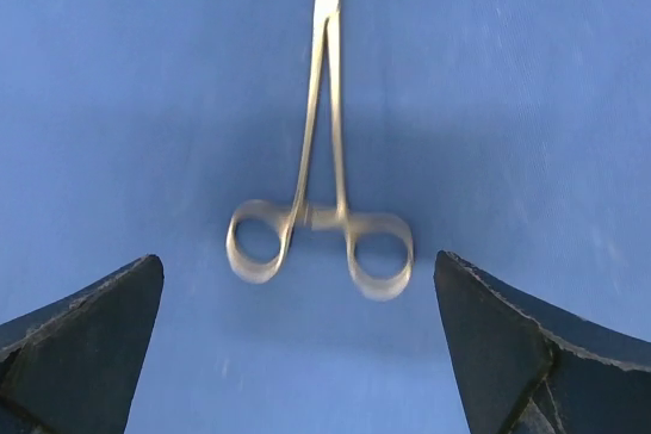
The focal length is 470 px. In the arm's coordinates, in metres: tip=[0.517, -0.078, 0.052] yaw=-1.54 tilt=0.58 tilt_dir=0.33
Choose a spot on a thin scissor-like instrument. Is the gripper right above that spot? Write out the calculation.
Thin scissor-like instrument: pixel (355, 224)
Going straight down, the gripper lands at: (316, 228)
Gap right in the image ≈ 0.015 m
Gap up in the image ≈ 0.003 m
Image right, in the arm's axes = (cos(yaw), sin(yaw)) = (cos(-1.54), sin(-1.54)) = (0.031, -1.000)
Image up, in the arm's axes = (-sin(yaw), cos(yaw)) = (1.000, 0.031)
Move = gap right × image right + gap up × image up = 0.015 × (0.031, -1.000) + 0.003 × (1.000, 0.031) = (0.003, -0.015) m
Goal = tip + move = (0.517, -0.078) + (0.003, -0.015) = (0.520, -0.093) m
Length of the move = √(0.003² + (-0.015)²) = 0.015 m
Lined up (within 0.02 m)? 0.015 < 0.02, so yes
